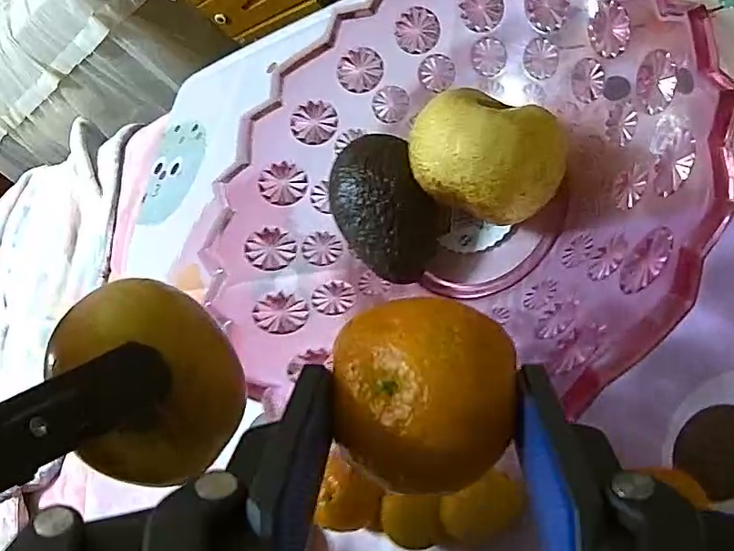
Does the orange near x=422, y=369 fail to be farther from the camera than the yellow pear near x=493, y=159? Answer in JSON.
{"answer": "yes"}
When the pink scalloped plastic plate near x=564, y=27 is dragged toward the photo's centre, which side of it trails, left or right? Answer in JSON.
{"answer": "right"}
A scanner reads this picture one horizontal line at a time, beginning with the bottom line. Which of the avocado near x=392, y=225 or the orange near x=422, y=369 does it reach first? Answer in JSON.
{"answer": "the orange"}
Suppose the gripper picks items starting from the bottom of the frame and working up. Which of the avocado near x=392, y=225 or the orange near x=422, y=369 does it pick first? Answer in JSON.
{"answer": "the orange"}
